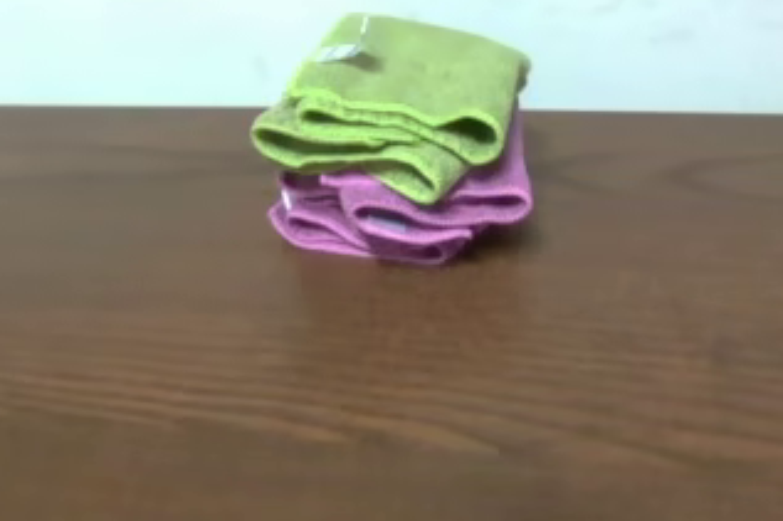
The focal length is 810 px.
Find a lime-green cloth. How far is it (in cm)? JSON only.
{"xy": [396, 112], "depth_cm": 38.8}
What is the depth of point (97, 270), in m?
0.45
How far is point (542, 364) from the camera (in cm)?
36.8
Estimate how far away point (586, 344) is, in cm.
37.8
